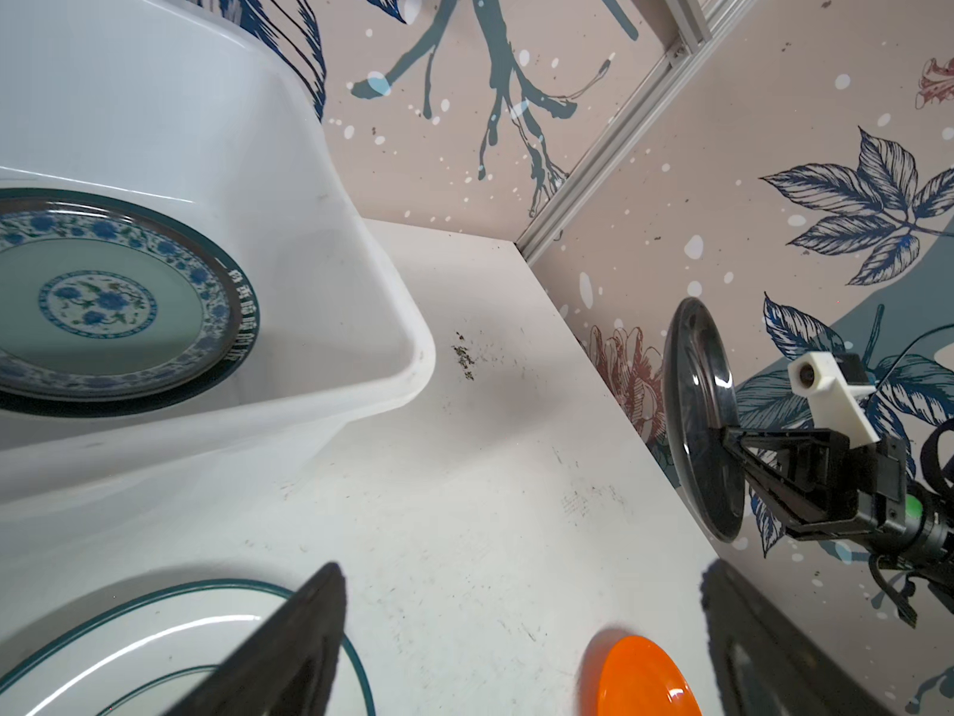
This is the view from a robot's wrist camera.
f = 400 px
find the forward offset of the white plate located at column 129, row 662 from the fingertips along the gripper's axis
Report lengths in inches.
Approximately 2.0 in.
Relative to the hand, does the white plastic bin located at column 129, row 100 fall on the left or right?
Left.
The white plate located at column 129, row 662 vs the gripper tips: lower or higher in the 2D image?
Lower.
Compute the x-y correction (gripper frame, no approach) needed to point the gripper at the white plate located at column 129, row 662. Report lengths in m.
0.187 m left / 0.124 m down.
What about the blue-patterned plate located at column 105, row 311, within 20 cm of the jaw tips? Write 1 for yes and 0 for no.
0
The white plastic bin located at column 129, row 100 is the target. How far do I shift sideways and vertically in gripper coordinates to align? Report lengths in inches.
11.0 in left / 4.2 in up.
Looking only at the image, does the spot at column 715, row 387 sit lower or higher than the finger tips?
Higher.
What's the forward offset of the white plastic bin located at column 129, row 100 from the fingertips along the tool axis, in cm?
Approximately 27.5 cm.
